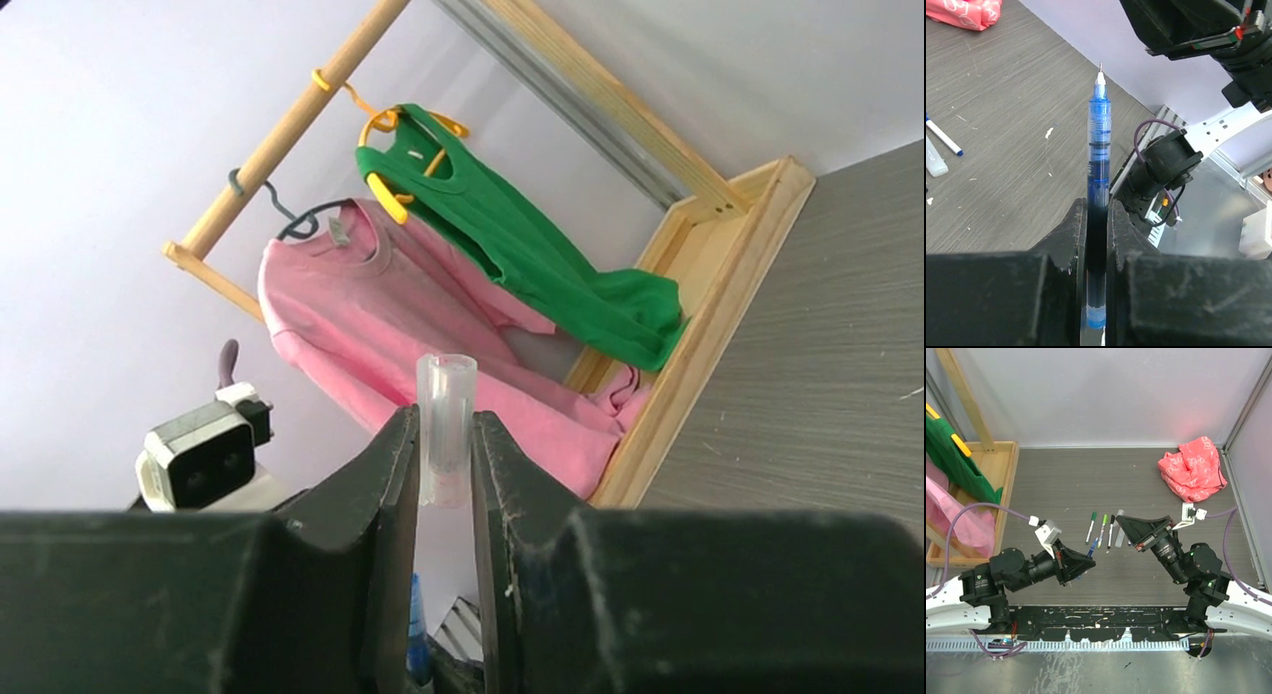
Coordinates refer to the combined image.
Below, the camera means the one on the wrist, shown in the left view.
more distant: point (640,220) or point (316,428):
point (640,220)
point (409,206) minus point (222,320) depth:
-166 millimeters
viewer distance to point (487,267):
597 millimeters
